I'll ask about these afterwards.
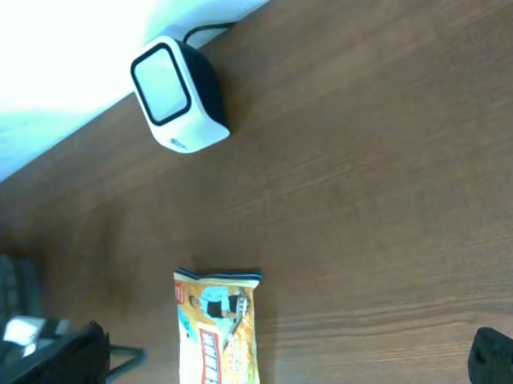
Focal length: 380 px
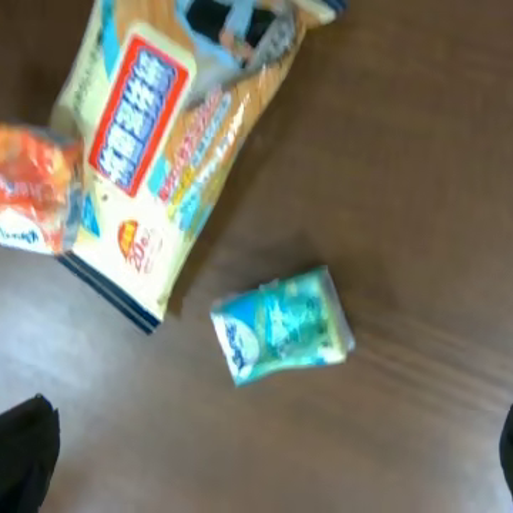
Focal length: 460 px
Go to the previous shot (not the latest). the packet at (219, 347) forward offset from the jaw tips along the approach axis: 11 inches
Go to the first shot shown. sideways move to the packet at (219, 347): left by 3 inches
